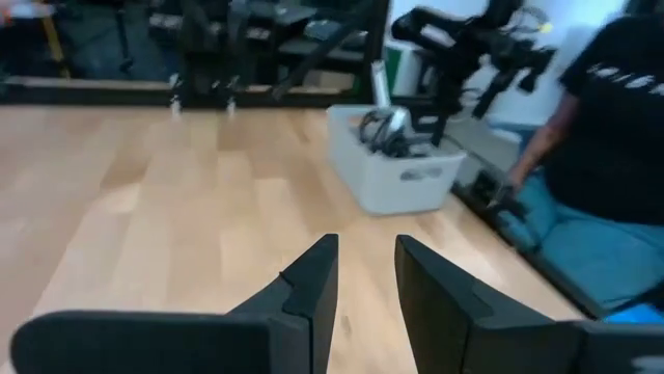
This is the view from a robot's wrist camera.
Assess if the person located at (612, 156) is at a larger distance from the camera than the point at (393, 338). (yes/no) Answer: yes
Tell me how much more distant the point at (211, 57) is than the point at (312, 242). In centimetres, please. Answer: 28.8 centimetres
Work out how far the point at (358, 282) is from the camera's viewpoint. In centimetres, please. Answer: 32.5 centimetres
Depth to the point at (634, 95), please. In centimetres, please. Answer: 69.5 centimetres
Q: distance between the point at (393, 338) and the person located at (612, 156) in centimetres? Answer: 75.6 centimetres
